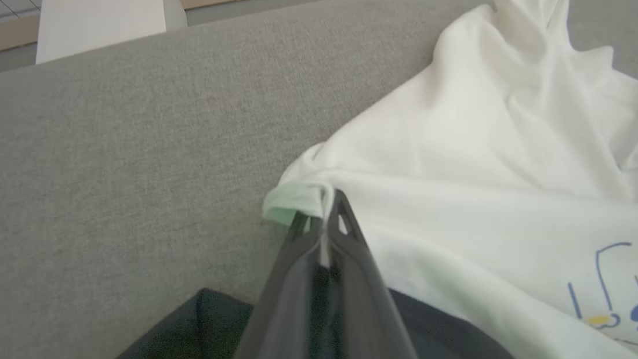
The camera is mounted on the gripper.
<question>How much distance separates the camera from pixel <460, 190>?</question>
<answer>Roughly 0.140 m from the viewpoint.</answer>
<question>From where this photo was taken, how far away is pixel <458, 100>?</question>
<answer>About 0.172 m from the camera.</answer>
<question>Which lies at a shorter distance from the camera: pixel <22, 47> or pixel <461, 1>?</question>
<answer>Pixel <461, 1>, it seems.</answer>
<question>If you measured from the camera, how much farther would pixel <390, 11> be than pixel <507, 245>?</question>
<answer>It's 0.070 m deeper.</answer>
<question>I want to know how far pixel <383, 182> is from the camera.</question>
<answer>Maybe 0.137 m.</answer>
